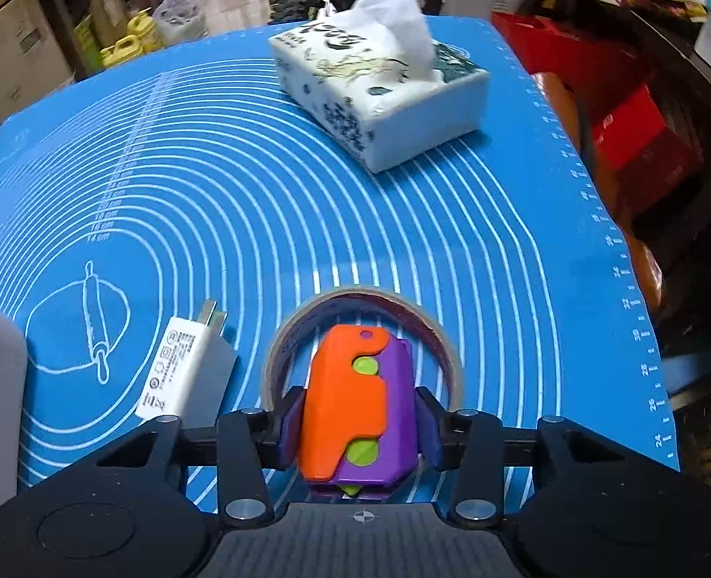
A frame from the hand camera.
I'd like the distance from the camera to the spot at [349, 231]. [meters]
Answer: 0.213 meters.
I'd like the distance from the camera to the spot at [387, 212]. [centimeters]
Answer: 21.8 centimeters.
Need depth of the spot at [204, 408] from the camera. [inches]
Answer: 6.0 inches.
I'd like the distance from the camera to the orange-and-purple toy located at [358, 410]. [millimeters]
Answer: 121 millimeters.
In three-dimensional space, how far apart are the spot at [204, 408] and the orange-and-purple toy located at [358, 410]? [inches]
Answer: 2.9 inches.
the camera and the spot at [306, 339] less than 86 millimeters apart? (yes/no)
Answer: No.
